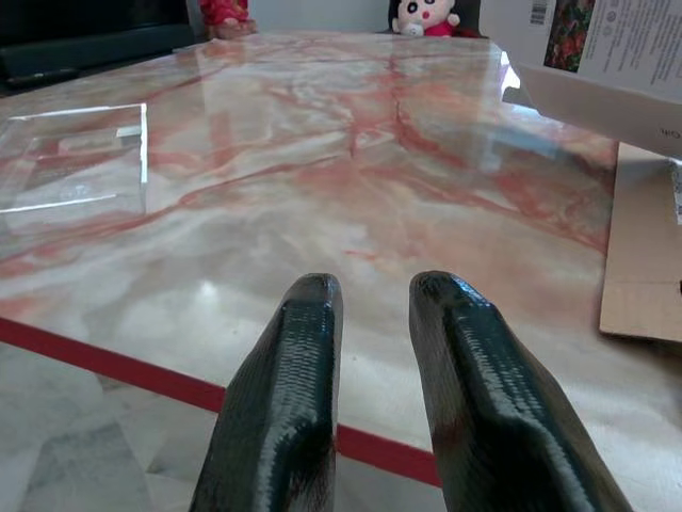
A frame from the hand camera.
viewer distance to the point at [619, 384]: 152 millimeters
viewer distance to the point at [400, 113]: 412 millimeters
viewer distance to the point at [643, 258]: 203 millimeters
viewer distance to the point at [426, 114]: 409 millimeters
viewer distance to the point at [554, 396]: 61 millimeters
